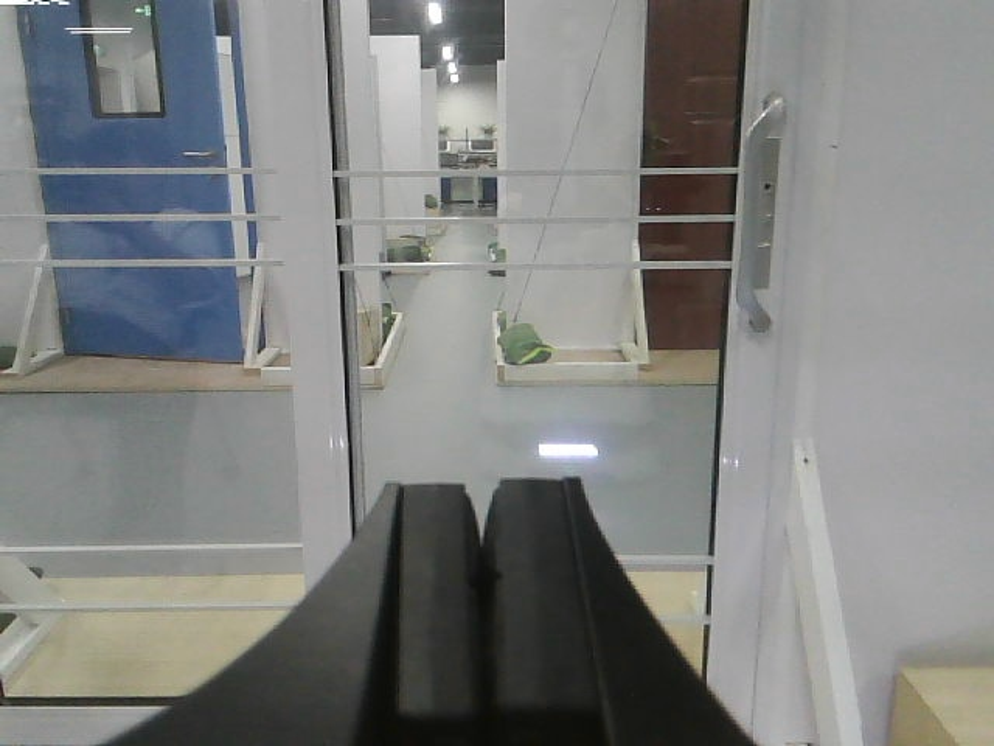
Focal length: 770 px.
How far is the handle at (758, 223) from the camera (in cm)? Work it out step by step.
True size: about 32.4 cm
Edges: (751, 328), (767, 97)
Apparent size = sqrt((767 - 751)^2 + (328 - 97)^2) = 232 px
Depth = focal length * true size / apparent size = 770 * 32.4 / 232 = 107.5 cm
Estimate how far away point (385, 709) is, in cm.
7.0
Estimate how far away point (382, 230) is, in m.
1.12
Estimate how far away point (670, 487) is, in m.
1.22
